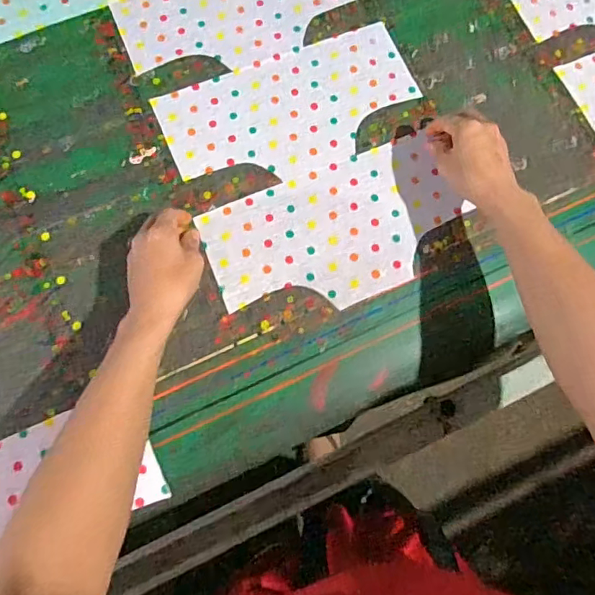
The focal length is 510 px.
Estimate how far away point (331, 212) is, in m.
0.599
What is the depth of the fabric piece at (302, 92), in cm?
63.9
